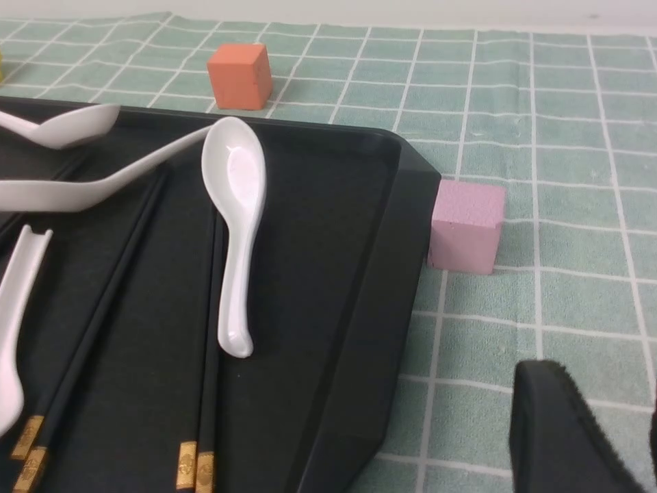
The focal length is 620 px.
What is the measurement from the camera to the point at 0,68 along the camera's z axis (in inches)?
21.54

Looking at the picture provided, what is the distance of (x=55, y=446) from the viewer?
261 mm

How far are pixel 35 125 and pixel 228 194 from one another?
16.1 cm

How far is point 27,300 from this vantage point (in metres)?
0.32

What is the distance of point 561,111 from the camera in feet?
1.47

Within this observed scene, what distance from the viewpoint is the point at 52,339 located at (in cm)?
30.5

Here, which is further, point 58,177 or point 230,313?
point 58,177

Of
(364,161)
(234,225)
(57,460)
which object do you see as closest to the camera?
(57,460)

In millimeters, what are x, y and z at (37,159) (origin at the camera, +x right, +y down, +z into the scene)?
(-196, -59, 434)

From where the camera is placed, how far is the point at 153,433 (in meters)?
0.26

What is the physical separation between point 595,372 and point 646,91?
27.8cm

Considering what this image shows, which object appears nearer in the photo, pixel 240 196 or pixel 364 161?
pixel 240 196

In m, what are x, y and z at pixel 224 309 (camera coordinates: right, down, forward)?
(-0.049, 0.030, 0.295)

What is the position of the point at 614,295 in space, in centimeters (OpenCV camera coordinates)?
(14.5, 2.5, 30.9)

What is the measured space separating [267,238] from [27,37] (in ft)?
1.47

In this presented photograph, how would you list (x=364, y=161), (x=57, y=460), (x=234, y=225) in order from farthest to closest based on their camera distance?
1. (x=364, y=161)
2. (x=234, y=225)
3. (x=57, y=460)

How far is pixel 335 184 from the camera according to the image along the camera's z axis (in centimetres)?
38.5

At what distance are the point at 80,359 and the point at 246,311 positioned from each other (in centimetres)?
7.8

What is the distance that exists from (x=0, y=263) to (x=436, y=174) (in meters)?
0.25

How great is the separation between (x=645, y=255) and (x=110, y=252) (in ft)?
0.96

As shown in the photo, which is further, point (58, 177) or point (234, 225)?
point (58, 177)

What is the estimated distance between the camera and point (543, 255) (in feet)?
1.11

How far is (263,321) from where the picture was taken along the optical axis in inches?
11.99
